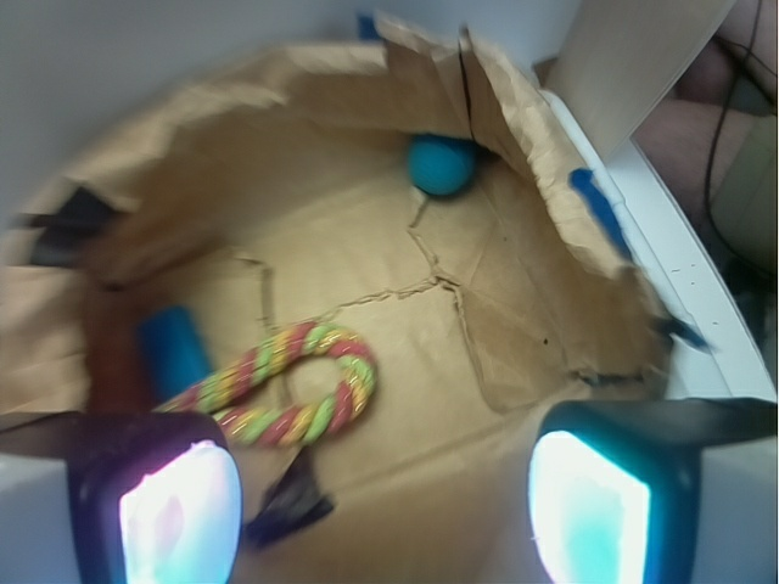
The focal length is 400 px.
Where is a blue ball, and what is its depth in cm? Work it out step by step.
Location: (441, 164)
Edges: (407, 161), (474, 172)
Span in pixels = sqrt((474 - 407)^2 + (172 - 161)^2) = 68 px
Physical span ≈ 4.0 cm
Depth = focal length * physical span / span in pixels = 400 * 4.0 / 68 = 23.5 cm
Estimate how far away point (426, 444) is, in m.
0.21
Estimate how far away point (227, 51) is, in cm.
19.3
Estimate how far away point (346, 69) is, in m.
0.18
